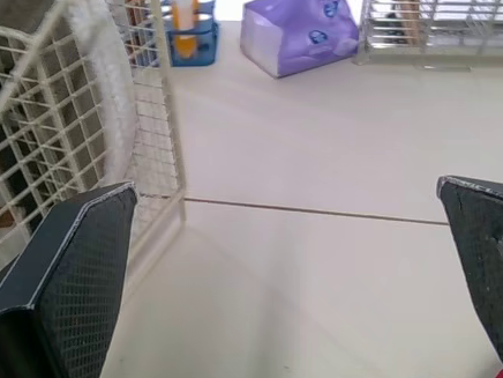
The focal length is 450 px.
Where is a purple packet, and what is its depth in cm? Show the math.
Location: (297, 22)
Endpoints: (240, 47), (350, 13)
Span in pixels = sqrt((350 - 240)^2 + (47 - 13)^2) = 115 px
Real span ≈ 14.1 cm
Distance from the camera = focal length * real span / span in pixels = 450 * 14.1 / 115 = 55.2 cm
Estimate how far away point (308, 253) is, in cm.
33.2
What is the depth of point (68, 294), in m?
0.067
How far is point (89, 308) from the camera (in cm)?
7.4
